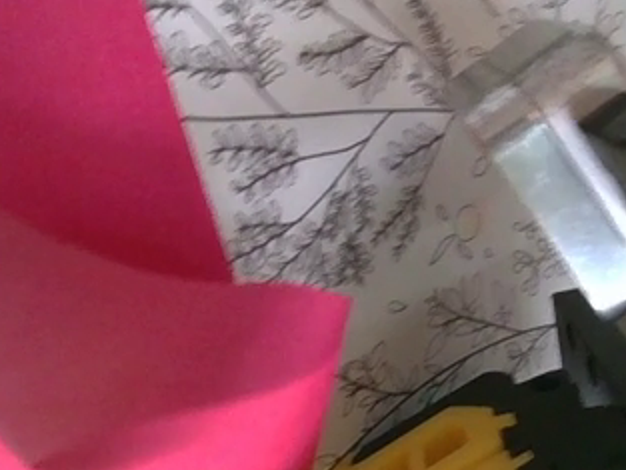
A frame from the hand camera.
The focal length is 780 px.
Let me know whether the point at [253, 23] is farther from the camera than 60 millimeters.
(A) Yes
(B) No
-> A
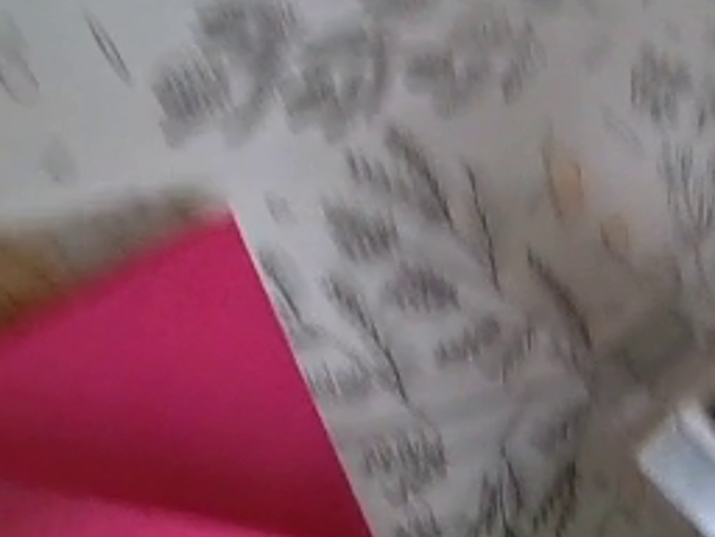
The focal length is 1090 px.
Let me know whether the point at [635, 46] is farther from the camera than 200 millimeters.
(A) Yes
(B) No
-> A
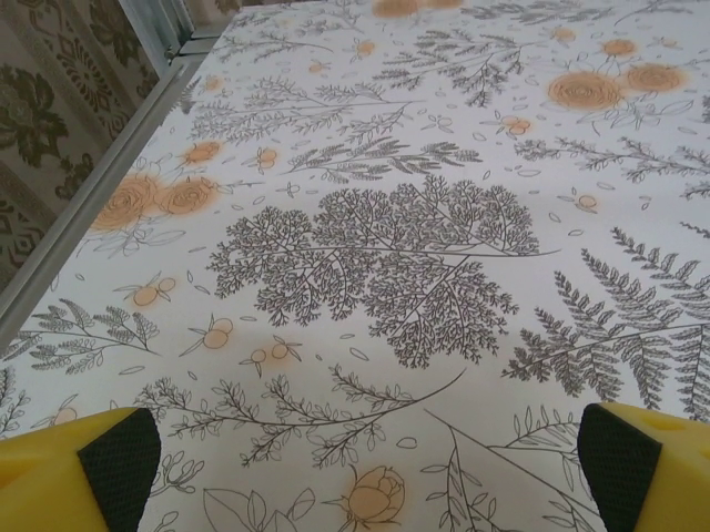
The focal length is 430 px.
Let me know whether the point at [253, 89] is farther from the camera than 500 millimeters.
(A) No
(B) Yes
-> A
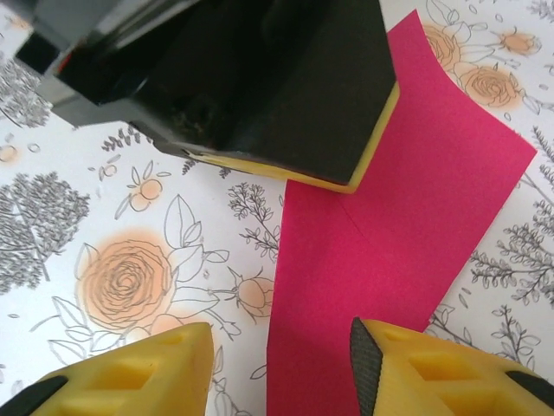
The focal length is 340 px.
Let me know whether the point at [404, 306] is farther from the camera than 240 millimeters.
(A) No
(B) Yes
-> A
